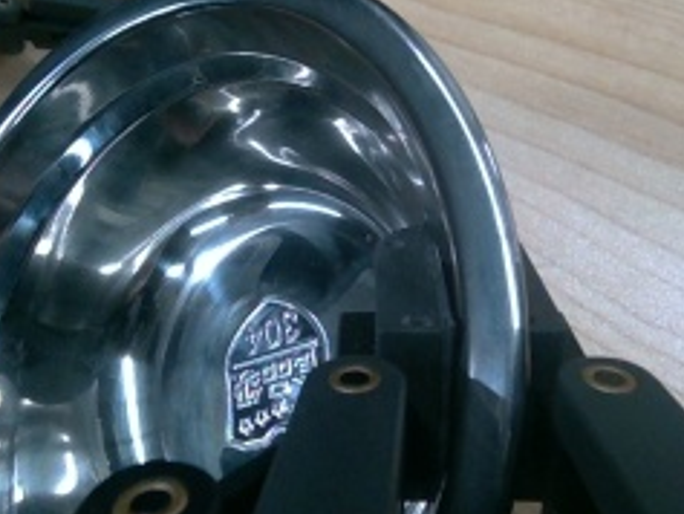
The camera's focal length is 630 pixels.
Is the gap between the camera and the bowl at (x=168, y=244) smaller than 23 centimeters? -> Yes.
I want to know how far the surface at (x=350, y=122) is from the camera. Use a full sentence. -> Seen from the camera, the surface at (x=350, y=122) lies at a depth of 14.5 centimeters.
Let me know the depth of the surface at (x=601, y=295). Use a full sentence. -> From the viewpoint of this photo, the surface at (x=601, y=295) is 13.5 centimeters away.
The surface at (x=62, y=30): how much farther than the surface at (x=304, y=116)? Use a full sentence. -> Taking the surface at (x=304, y=116) as the reference, the surface at (x=62, y=30) is farther away by 7.1 centimeters.
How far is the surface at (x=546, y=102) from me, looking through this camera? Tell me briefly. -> The scene depth at the surface at (x=546, y=102) is 16.0 centimeters.
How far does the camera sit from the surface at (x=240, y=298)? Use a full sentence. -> The surface at (x=240, y=298) has a depth from the camera of 17.6 centimeters.
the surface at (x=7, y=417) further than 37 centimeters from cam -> No.
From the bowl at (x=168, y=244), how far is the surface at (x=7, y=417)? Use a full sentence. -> The actual distance between the bowl at (x=168, y=244) and the surface at (x=7, y=417) is close to 6.3 centimeters.
